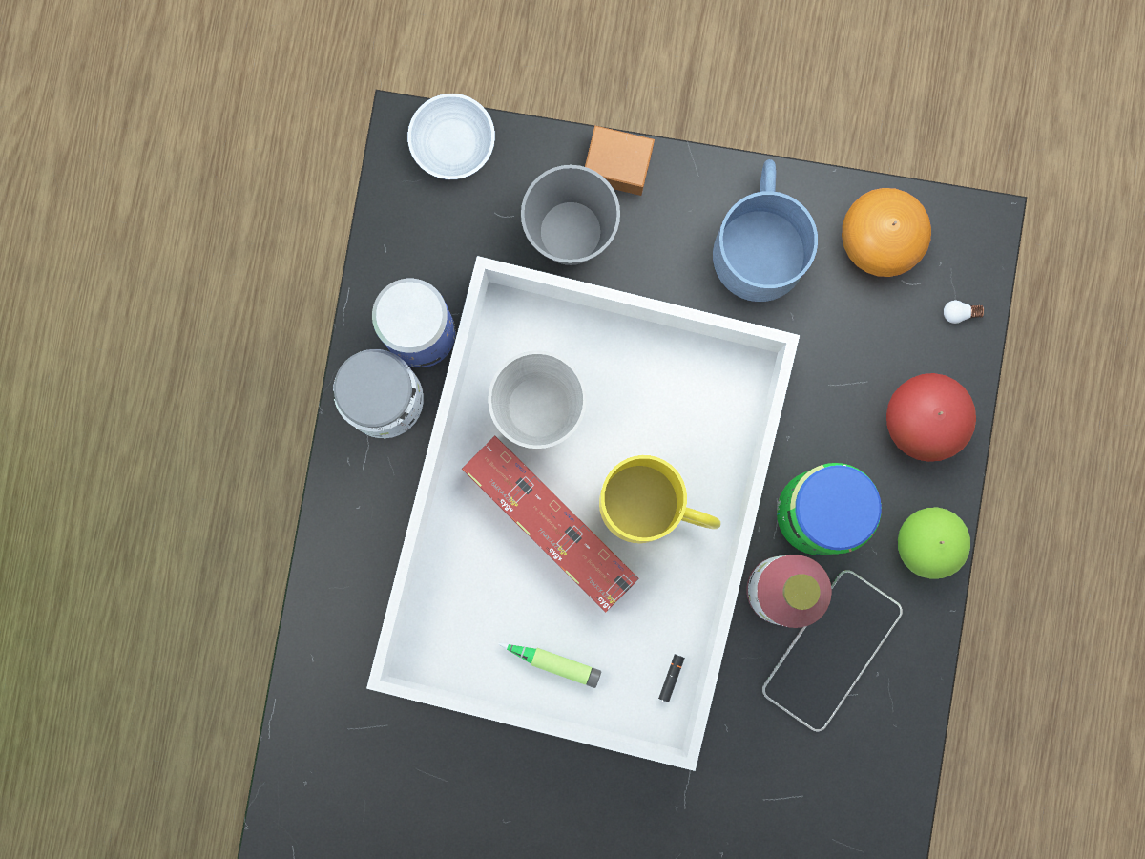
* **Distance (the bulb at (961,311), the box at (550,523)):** 1.4ft
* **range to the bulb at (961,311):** 5.5ft
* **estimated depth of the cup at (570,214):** 5.6ft
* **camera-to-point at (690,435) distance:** 5.5ft
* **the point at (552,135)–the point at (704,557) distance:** 1.4ft
